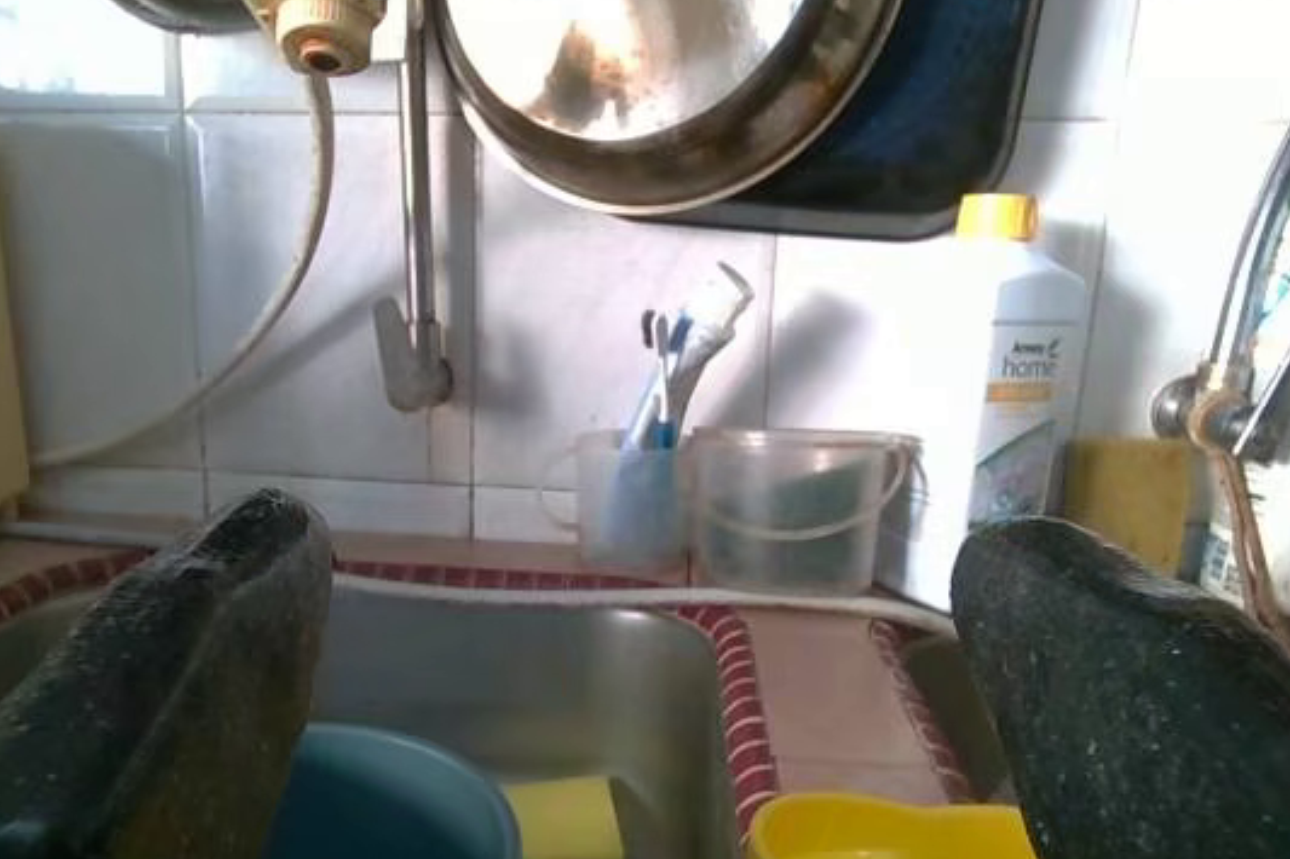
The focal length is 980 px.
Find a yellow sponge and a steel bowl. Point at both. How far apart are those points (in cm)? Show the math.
Yellow sponge: pixel (569, 828), depth: about 54.8 cm
Steel bowl: pixel (649, 66), depth: about 50.9 cm
Offset in the image plane: about 41.3 cm
Depth offset = 54.8 - 50.9 = 3.9 cm
Straight-line distance = sqrt(offset in the image plane^2 + depth offset^2) = sqrt(41.3^2 + 3.9^2) = 41.5 cm
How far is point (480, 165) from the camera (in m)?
0.60
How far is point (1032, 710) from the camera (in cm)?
8.5
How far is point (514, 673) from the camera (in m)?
0.58
